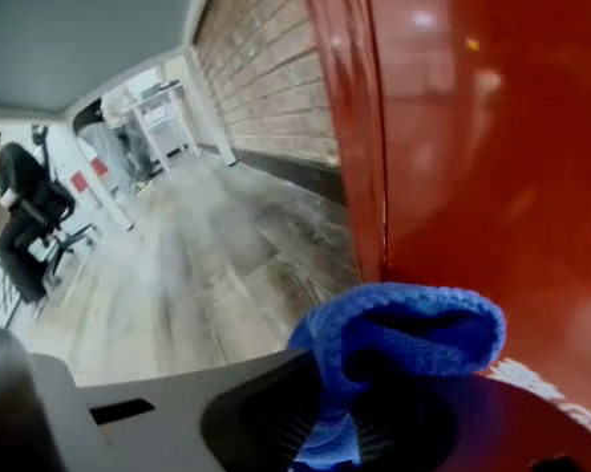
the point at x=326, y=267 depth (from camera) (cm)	36.7
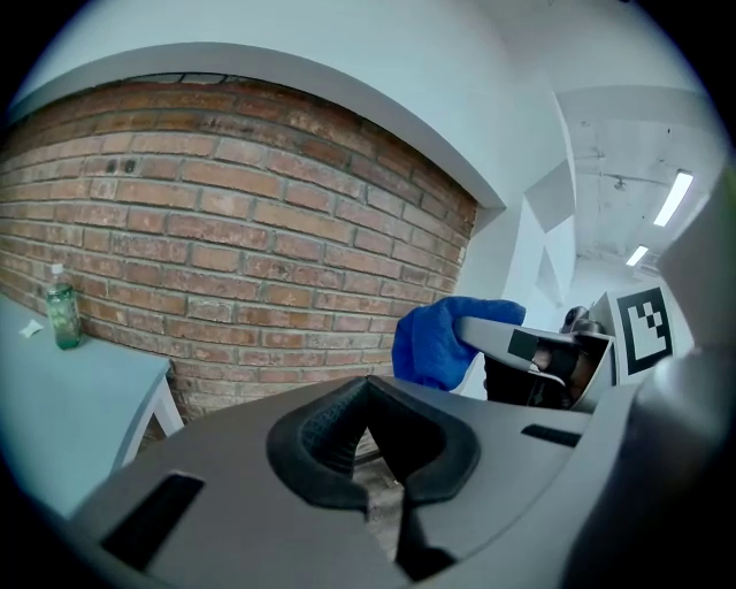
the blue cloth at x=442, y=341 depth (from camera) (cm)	14.5
